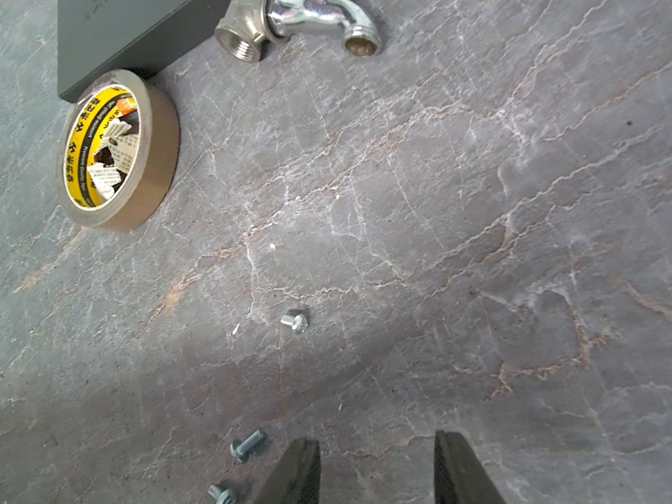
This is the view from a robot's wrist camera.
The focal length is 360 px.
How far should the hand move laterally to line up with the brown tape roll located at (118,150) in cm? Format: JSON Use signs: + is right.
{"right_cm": -16.8}
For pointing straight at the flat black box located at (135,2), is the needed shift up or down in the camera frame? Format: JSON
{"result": "up"}
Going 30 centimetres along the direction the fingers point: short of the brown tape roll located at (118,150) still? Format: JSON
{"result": false}
